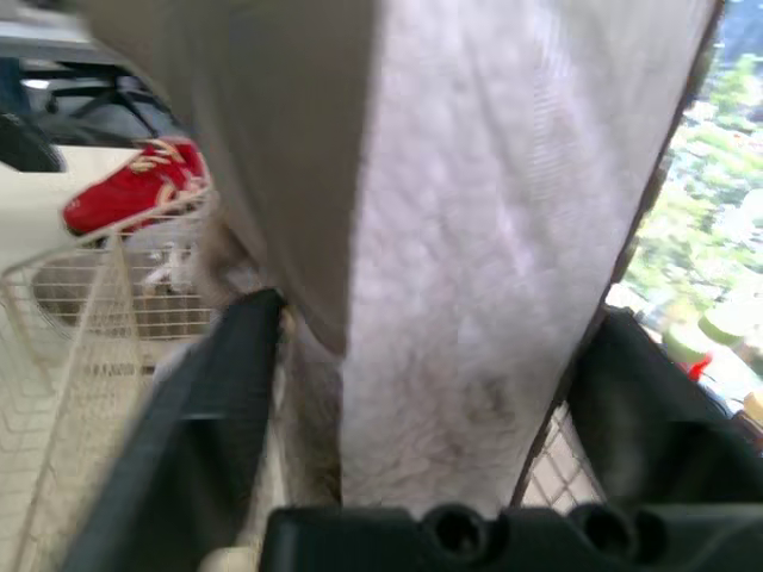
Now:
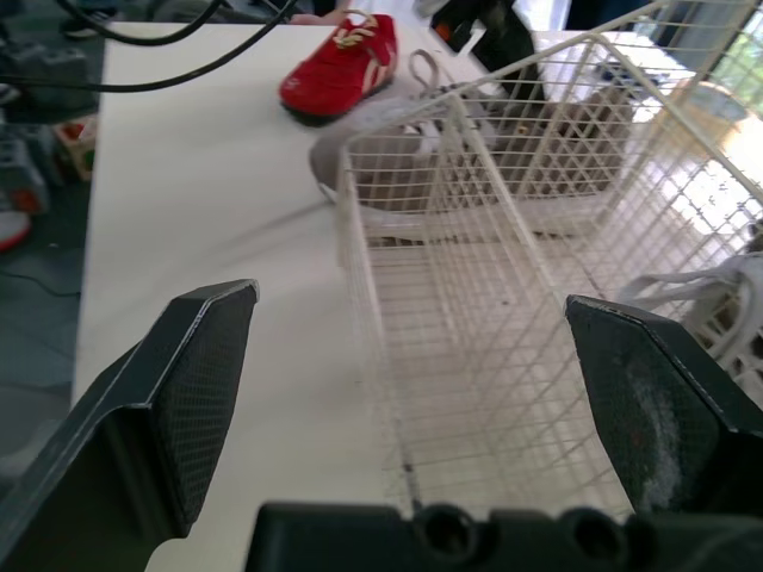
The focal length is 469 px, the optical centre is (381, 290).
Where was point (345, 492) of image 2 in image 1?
out of view
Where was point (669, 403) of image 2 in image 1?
on the gripper
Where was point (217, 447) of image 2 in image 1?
on the gripper
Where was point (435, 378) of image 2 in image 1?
hidden
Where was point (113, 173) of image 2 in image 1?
out of view
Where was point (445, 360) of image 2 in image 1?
hidden
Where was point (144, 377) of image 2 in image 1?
on the gripper
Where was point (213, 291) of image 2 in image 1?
on the gripper
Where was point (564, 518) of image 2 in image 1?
on the gripper
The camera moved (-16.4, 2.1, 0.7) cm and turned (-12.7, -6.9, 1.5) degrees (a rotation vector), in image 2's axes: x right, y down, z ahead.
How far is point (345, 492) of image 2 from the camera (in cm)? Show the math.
In image 1: out of view, so can't triangulate
Depth by eye ≈ 24.5 cm
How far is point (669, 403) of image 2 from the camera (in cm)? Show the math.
In image 1: it moves with the camera, so can't triangulate
Depth by eye ≈ 6.7 cm
